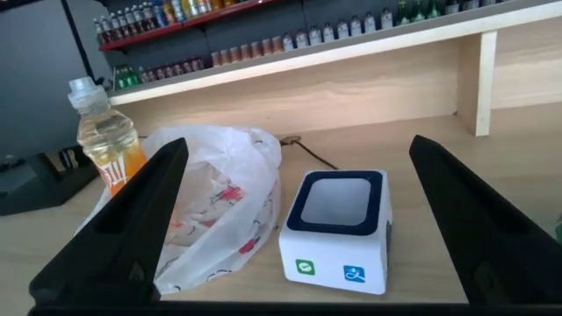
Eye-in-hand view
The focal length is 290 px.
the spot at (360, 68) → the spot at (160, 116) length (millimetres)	509
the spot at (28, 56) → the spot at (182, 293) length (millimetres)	626
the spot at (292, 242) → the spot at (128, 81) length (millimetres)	2440
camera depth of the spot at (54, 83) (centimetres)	61.9
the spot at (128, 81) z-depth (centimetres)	227.8
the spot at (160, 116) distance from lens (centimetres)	75.2
